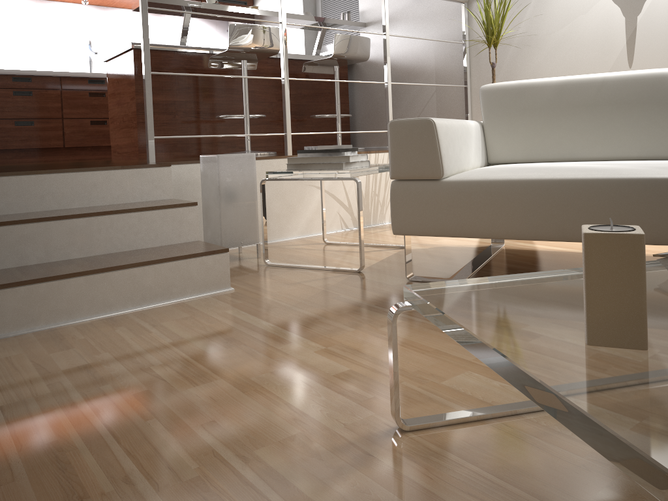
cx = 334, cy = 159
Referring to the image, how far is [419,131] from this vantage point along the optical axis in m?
1.86

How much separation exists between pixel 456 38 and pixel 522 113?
6.21 feet

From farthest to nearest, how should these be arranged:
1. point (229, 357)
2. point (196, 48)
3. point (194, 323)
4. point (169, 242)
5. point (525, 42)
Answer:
point (196, 48) → point (525, 42) → point (169, 242) → point (194, 323) → point (229, 357)

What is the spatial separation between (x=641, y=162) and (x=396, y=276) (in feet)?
3.02

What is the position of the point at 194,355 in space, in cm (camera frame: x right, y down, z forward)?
(-34, 48, 140)

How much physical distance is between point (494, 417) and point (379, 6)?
4.07 meters

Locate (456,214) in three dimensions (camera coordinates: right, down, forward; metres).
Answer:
(0.39, 0.18, 1.82)

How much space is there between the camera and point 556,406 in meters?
0.56

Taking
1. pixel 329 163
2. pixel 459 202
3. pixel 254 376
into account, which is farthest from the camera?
pixel 329 163

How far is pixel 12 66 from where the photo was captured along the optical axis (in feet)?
17.9

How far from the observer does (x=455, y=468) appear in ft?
2.87

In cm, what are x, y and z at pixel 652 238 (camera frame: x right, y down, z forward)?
(88, 22, 157)

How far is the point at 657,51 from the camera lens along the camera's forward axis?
9.90 feet

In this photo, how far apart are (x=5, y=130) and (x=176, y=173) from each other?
300 cm

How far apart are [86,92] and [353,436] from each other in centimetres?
498

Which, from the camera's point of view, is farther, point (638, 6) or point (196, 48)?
point (196, 48)

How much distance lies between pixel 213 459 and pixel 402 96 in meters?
3.83

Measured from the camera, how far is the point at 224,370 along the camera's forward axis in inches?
51.2

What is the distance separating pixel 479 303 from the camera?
2.89 feet

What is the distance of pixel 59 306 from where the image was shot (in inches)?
66.6

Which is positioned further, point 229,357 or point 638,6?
point 638,6

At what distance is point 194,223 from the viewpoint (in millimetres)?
2215

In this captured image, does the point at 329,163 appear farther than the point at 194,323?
Yes
